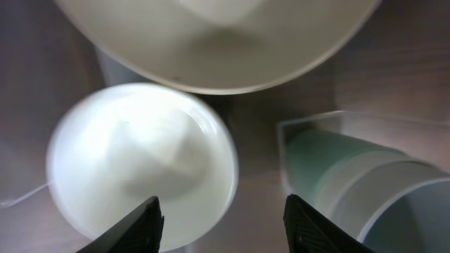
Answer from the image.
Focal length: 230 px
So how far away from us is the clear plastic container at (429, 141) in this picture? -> 9.6in
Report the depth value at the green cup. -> 7.4in
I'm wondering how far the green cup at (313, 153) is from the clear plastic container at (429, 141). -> 6.2in
